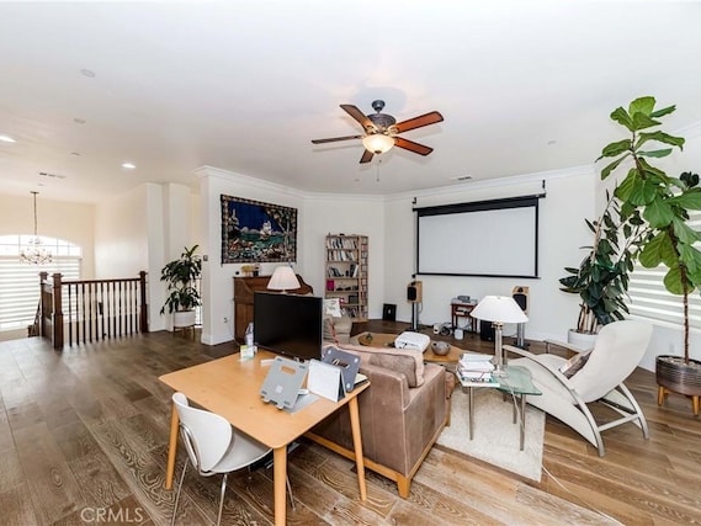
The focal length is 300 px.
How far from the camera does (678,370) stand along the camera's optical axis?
254 cm

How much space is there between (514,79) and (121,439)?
13.7ft

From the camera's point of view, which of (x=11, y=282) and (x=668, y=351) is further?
(x=11, y=282)

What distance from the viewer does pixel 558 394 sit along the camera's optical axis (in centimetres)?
234

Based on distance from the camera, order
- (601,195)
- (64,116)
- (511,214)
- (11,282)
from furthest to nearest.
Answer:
(11,282) > (511,214) > (601,195) > (64,116)

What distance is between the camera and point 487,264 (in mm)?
5279

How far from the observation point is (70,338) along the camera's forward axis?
16.2 feet

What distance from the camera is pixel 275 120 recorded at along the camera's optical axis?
119 inches

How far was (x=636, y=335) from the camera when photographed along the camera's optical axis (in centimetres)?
210

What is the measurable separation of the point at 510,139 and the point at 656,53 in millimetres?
1509

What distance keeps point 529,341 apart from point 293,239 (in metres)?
4.70

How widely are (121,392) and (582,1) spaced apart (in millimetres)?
4867

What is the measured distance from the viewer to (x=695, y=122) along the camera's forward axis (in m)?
2.88

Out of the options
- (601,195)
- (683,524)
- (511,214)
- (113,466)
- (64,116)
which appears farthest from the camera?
(511,214)

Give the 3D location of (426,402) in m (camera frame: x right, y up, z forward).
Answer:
(0.52, -0.94, 1.97)

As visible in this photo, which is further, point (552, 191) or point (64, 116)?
point (552, 191)

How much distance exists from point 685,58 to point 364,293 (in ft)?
17.6

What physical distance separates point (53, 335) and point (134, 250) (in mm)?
1969

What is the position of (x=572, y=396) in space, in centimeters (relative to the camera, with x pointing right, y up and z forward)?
(168, -100, 216)

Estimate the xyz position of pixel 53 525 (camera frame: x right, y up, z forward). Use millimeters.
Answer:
(-1573, -1395, 1641)

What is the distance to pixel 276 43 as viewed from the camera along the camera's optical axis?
1.94 meters

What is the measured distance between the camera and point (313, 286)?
6.58m

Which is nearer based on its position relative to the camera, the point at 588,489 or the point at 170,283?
the point at 588,489
